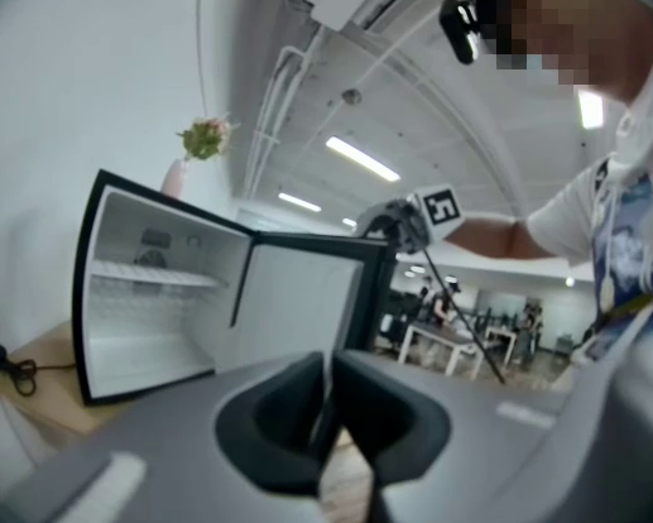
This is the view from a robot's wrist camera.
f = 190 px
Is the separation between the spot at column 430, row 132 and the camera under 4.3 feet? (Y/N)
N
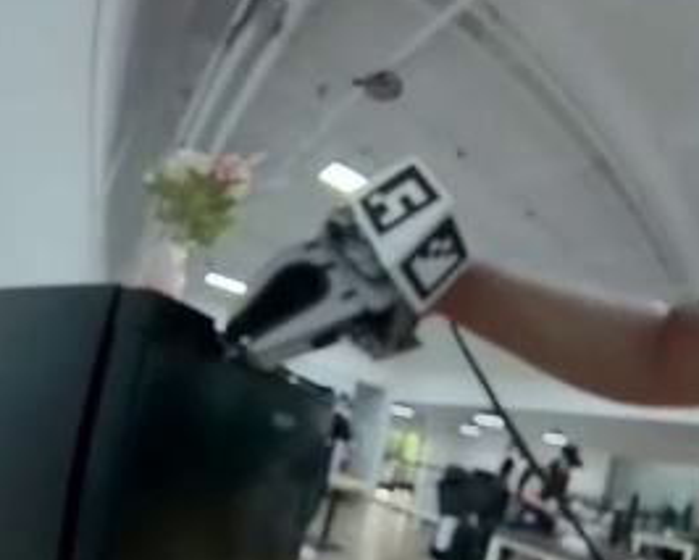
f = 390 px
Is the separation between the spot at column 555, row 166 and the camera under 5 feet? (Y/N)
N
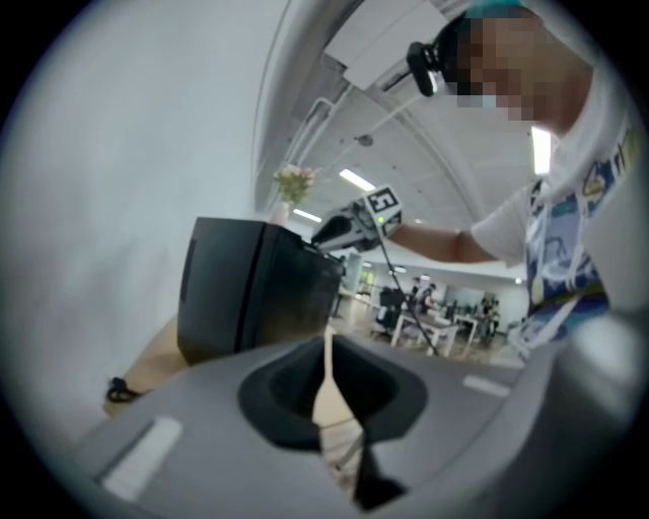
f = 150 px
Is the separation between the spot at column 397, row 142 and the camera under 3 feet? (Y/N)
N
